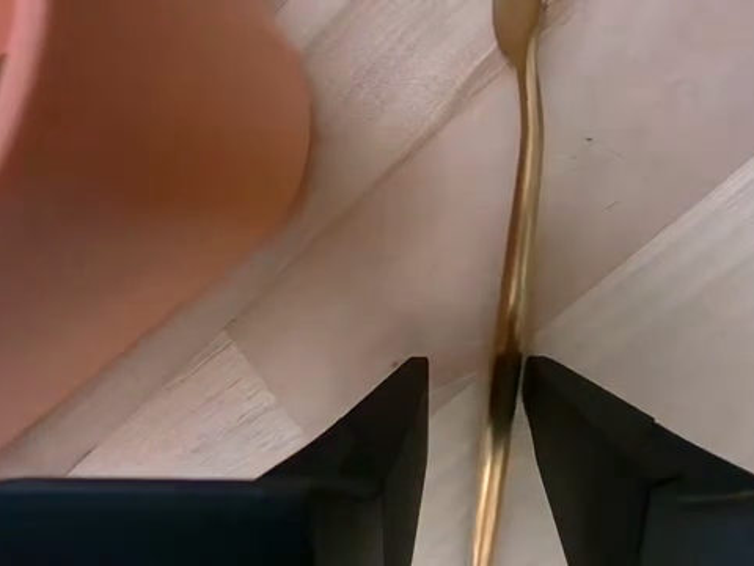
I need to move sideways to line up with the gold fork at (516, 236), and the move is 0.7 cm to the right.
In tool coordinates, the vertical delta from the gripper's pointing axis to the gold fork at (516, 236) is 3.0 cm up.
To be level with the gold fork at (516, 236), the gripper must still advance 0.5 cm.
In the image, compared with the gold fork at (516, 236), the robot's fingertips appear lower.
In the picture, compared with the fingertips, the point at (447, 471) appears lower.
